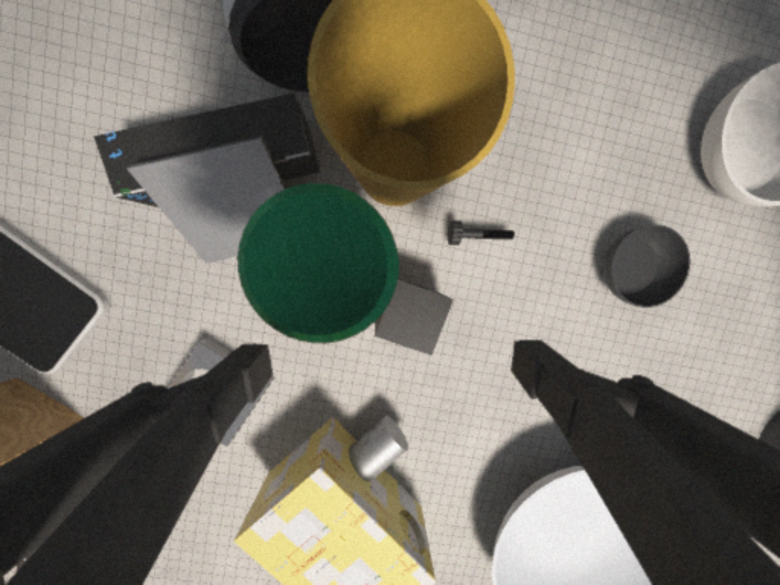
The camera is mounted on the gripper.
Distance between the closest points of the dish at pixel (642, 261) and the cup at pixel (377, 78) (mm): 148
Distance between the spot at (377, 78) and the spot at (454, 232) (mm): 105
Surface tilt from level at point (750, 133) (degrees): 0
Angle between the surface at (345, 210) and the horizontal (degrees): 1
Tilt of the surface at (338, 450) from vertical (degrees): 0
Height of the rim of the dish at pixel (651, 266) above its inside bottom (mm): 17
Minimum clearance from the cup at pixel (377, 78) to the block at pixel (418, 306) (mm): 49
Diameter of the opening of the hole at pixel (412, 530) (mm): 29
